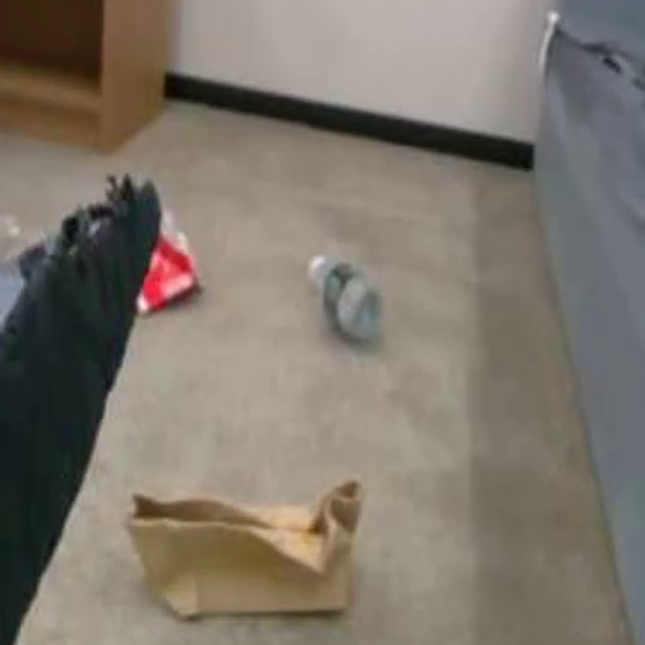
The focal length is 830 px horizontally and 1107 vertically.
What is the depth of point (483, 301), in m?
1.269
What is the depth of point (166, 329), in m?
1.029
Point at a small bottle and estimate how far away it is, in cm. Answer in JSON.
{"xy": [348, 293], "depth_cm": 106.0}
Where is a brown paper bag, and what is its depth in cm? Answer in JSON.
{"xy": [218, 558], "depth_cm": 66.0}
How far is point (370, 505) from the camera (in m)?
0.820
